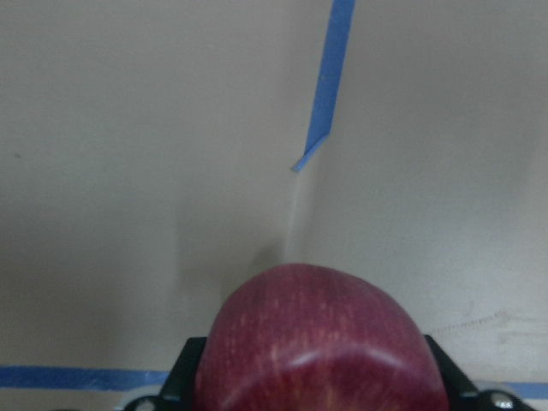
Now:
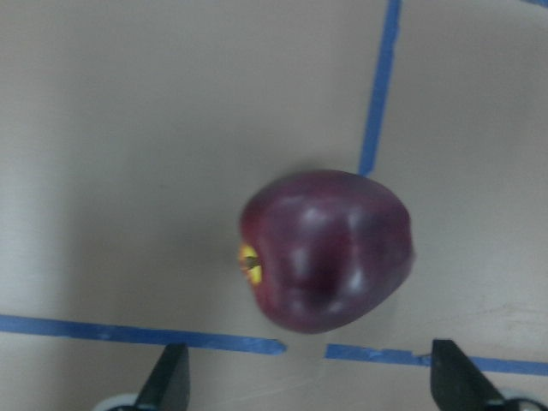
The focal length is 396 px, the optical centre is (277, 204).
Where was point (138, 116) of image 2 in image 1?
out of view
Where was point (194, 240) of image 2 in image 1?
out of view
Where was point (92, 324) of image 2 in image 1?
out of view
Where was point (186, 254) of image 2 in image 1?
out of view
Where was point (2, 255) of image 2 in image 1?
out of view
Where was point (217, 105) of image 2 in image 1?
out of view
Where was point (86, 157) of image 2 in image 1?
out of view
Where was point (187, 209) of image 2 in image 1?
out of view
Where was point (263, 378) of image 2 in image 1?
out of view
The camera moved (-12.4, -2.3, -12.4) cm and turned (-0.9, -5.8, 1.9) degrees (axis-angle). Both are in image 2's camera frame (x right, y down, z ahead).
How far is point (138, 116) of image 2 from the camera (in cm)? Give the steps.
Match in image 1: out of view, so can't triangulate
Depth by eye ≈ 24.5 cm
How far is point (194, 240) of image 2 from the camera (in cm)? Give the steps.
Match in image 1: out of view, so can't triangulate
Depth by eye ≈ 26.2 cm
